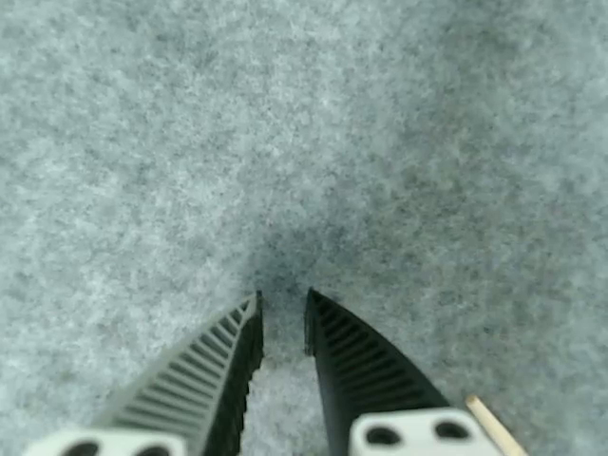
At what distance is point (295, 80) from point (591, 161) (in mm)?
85

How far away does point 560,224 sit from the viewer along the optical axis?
4.87 inches

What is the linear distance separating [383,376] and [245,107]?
2.80 inches

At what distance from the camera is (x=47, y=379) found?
119 mm

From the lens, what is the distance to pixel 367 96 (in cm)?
11.2

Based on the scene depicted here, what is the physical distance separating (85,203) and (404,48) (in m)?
0.091

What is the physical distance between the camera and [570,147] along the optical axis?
0.119 metres

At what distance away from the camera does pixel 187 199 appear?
11.3cm

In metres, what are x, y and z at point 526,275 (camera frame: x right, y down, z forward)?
(0.067, 0.015, 0.126)

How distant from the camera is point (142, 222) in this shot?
114 mm

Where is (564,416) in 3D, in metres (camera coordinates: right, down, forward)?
(0.086, 0.061, 0.136)

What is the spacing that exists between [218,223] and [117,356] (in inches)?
1.85

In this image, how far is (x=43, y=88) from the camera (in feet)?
0.344

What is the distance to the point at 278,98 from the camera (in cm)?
11.0

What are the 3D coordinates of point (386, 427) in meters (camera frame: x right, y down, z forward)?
(0.015, 0.033, 0.070)

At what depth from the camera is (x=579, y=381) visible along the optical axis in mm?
135

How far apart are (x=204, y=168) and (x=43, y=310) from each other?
58 mm
